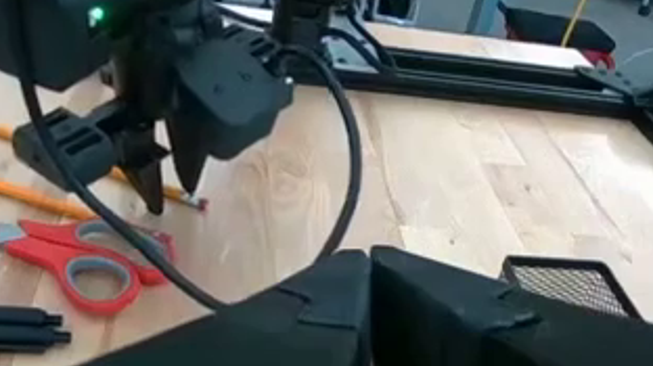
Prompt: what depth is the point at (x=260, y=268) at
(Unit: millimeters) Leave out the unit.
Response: 440

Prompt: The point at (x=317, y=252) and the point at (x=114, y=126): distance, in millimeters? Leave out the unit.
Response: 160

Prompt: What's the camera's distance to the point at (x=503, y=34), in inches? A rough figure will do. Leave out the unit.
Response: 105

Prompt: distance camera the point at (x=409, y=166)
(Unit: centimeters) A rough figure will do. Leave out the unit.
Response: 58

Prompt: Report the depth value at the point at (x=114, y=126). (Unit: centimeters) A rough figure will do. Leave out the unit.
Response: 39

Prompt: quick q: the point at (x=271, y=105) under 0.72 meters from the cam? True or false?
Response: true

